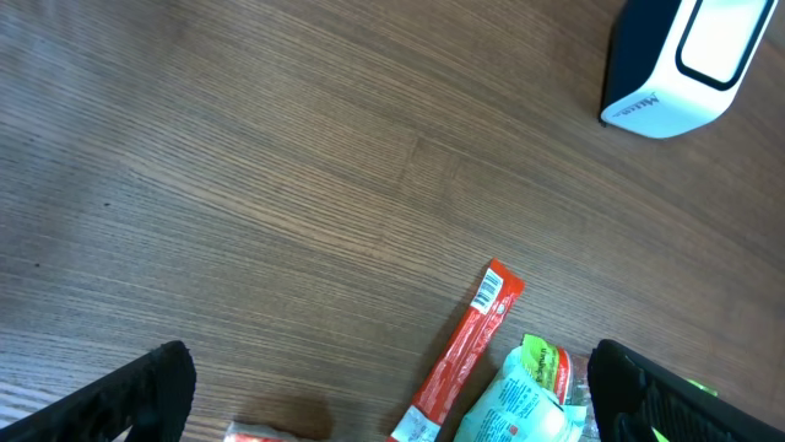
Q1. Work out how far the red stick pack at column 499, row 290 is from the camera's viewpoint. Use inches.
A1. 12.1

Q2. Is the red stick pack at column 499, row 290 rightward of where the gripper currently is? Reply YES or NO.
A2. YES

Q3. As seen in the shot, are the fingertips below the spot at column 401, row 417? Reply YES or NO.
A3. NO

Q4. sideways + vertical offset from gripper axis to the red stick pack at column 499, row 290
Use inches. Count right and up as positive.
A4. (3.3, -4.3)

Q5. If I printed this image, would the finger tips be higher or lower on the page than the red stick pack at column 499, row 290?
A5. lower

